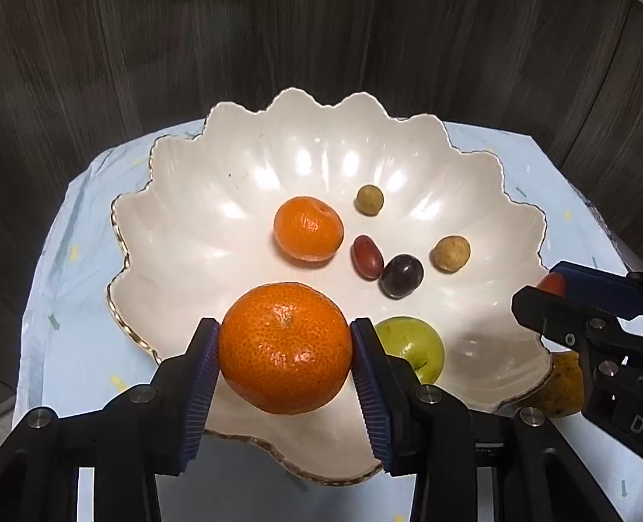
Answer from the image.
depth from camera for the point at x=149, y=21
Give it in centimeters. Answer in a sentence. Seen from the camera, the point at x=149, y=21 lies at a depth of 27.9 centimeters.
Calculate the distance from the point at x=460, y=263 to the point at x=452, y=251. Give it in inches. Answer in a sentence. distance from the point at x=460, y=263 to the point at x=452, y=251 is roughly 0.5 inches
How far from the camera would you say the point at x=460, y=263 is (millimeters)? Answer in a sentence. From the viewpoint of this photo, the point at x=460, y=263 is 250 millimeters away.
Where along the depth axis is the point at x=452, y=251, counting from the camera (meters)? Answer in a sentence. The distance between the lens and the point at x=452, y=251 is 0.247 meters.
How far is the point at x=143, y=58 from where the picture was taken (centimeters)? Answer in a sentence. From the viewpoint of this photo, the point at x=143, y=58 is 30.6 centimeters away.
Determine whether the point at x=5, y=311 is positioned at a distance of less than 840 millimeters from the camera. Yes.
